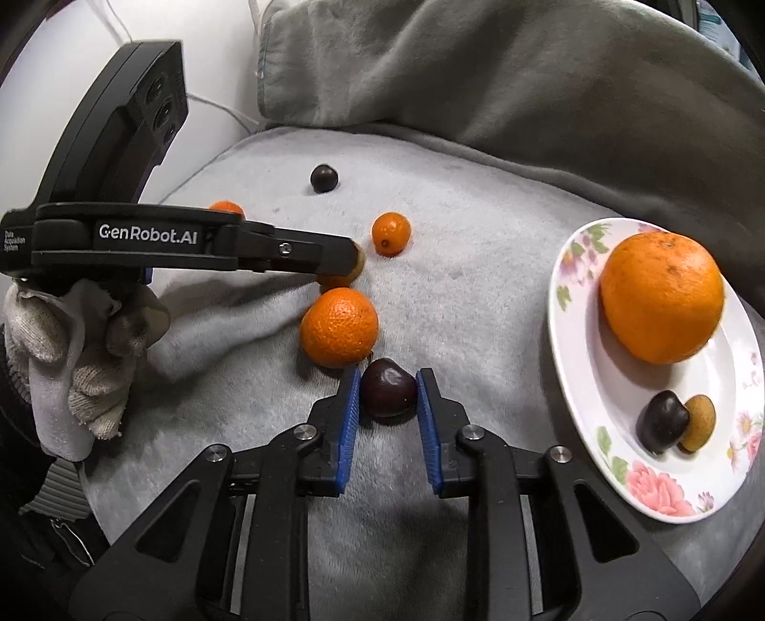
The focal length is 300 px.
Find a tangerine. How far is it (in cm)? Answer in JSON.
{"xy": [338, 328], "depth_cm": 12.0}
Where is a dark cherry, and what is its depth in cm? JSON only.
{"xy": [388, 389], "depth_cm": 11.2}
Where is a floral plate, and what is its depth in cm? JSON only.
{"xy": [606, 384], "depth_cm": 10.7}
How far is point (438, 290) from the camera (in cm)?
15.8
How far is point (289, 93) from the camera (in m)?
0.305
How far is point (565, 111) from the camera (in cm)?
16.2
